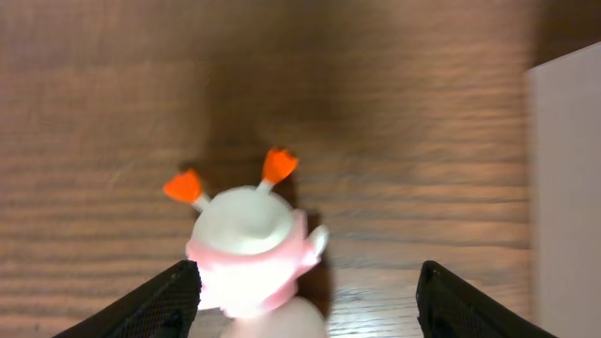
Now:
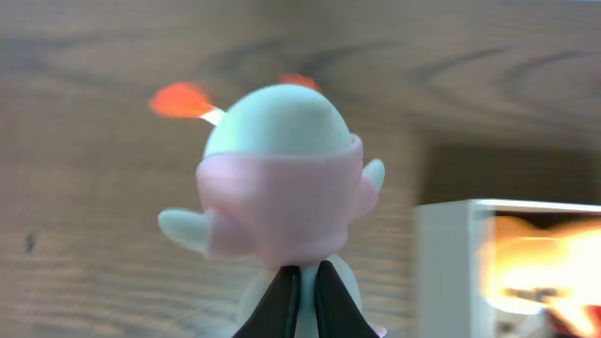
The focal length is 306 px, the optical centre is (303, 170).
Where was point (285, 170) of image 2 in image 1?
moved
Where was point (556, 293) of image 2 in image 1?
out of view
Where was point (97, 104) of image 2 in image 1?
out of view
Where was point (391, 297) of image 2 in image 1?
[497, 221]
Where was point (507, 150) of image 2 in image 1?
out of view
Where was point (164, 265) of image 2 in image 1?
[130, 217]
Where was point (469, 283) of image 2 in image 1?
out of view
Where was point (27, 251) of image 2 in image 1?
out of view
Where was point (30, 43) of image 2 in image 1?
out of view
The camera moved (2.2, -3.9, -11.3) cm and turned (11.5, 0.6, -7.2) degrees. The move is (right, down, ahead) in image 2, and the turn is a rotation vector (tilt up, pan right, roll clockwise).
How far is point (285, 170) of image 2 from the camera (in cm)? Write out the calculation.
Match in image 1: it moved, so can't triangulate
Depth by eye ≈ 8.2 cm
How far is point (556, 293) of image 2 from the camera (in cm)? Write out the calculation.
Match in image 1: out of view, so can't triangulate
Depth by eye ≈ 21.1 cm
